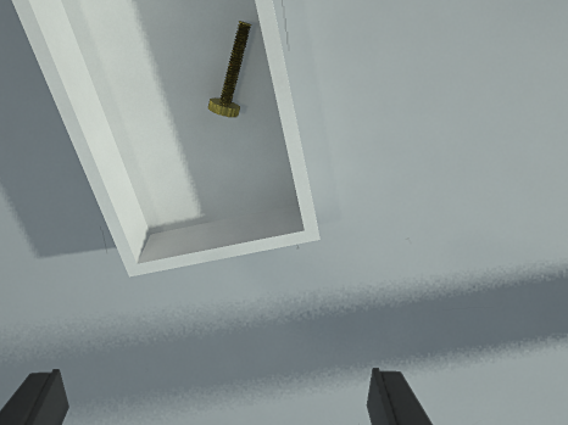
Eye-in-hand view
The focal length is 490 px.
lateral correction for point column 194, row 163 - left
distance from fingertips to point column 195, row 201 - 13 cm
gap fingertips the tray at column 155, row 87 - 15 cm
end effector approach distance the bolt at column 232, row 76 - 12 cm
